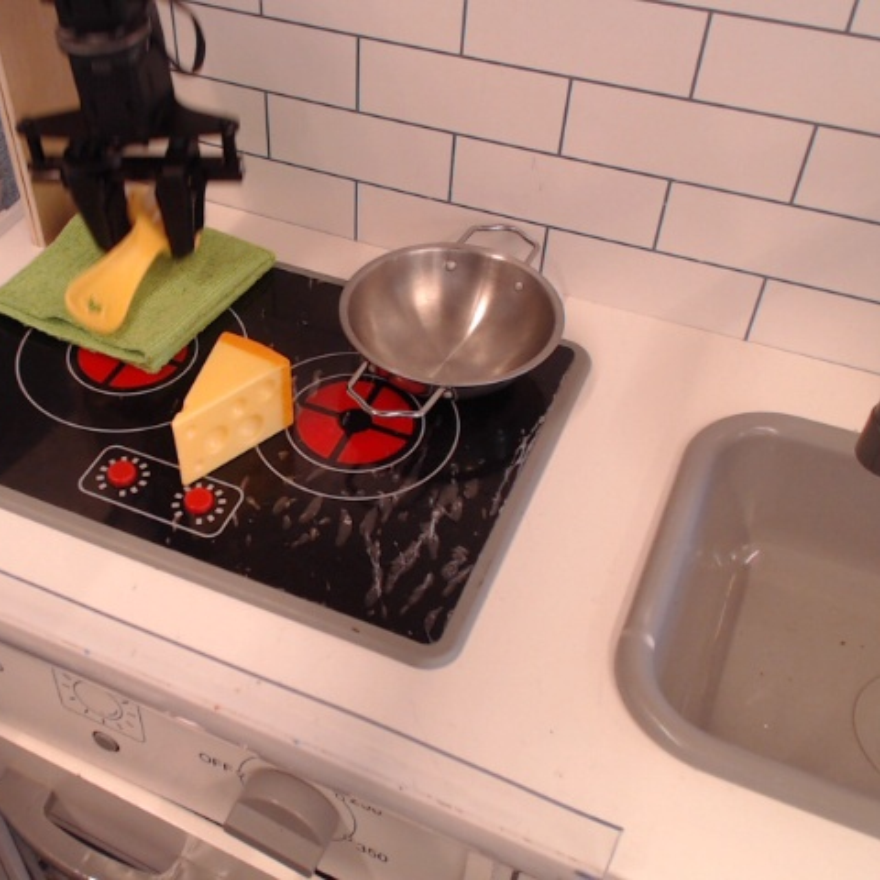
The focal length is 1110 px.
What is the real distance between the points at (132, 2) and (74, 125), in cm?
6.6
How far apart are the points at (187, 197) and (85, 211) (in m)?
0.052
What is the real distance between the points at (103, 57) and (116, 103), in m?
0.027
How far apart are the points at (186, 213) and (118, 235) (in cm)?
4.7
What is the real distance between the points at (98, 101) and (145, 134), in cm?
2.4
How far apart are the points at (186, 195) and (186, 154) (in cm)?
1.8
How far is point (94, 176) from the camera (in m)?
0.510
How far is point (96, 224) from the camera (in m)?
0.528
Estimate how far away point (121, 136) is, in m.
0.494
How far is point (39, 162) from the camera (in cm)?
51.9
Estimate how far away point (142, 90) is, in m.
0.480
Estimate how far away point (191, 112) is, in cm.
50.3
